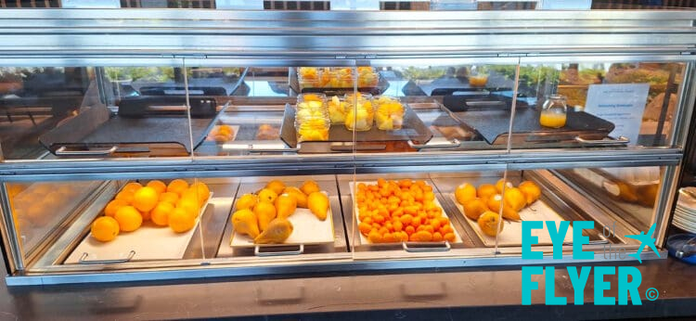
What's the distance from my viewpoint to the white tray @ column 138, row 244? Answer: It's 1.86 meters away.
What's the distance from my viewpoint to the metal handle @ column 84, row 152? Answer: It's 1.70 meters away.
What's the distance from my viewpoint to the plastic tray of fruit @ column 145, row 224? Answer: It's 1.95 meters away.
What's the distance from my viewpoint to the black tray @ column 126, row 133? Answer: It's 1.74 meters away.
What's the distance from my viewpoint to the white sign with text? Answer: It's 1.83 meters away.
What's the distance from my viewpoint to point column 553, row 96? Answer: It's 1.92 meters away.
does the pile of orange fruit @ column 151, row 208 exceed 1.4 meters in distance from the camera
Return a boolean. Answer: true
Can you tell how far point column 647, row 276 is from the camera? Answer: Estimated at 1.85 meters.
